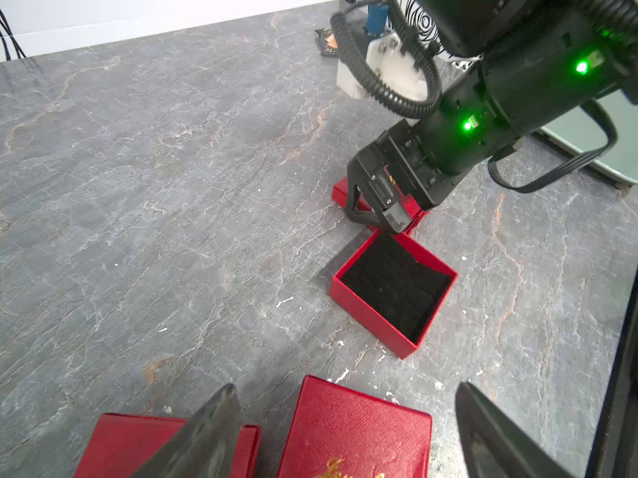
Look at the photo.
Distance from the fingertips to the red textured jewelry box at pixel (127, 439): 135 millimeters.
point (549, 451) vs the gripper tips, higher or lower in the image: Lower.
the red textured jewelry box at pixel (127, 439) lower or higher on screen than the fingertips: Lower.
